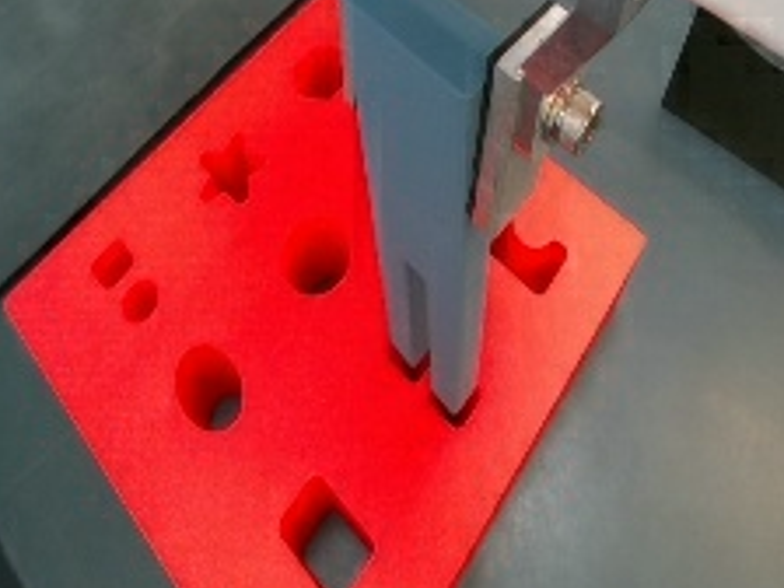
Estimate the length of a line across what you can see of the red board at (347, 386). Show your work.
Physical size ≈ 23.2 cm
Edge pixels: (105, 202), (500, 503)
Size in the image = √((500 − 105)² + (503 − 202)²) = 497 px
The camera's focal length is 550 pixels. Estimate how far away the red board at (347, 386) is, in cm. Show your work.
Depth = focal length × physical size / size in the image = 550 × 23.2 / 497 = 25.7 cm
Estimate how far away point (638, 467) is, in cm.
27.5
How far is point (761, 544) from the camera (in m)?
0.258
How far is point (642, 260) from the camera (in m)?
0.322
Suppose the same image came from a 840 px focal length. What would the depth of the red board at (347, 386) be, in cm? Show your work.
Depth = focal length × physical size / size in the image = 840 × 23.2 / 497 = 39.2 cm
